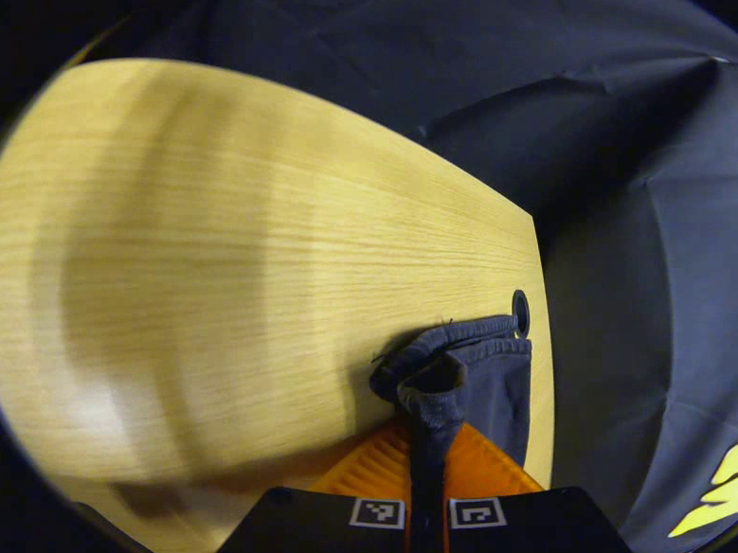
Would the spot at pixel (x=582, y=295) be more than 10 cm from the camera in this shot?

Yes

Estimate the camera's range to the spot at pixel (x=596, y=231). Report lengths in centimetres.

Maybe 30.1 cm.

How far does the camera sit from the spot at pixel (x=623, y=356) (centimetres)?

Somewhere near 26.7 cm.

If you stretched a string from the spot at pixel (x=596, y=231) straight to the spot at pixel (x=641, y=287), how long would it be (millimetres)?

101 mm or so.

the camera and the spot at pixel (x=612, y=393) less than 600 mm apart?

Yes

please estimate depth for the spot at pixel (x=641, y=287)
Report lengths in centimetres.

I'd say 25.4 cm.

